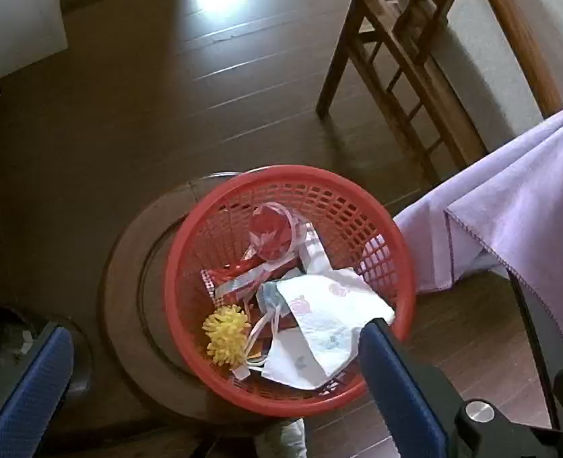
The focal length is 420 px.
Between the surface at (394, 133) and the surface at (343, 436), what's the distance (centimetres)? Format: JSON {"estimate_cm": 63.6}
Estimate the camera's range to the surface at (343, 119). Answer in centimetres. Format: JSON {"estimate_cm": 104.0}
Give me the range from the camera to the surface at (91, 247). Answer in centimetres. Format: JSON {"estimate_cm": 86.8}
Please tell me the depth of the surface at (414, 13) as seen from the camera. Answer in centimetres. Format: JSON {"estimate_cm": 54.0}
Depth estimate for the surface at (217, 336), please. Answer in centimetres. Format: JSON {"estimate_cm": 33.6}
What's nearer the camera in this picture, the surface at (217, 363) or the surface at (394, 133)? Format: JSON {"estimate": "surface at (217, 363)"}
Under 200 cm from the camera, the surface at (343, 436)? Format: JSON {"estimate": true}
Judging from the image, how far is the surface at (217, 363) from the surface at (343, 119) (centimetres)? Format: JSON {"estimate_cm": 82.9}
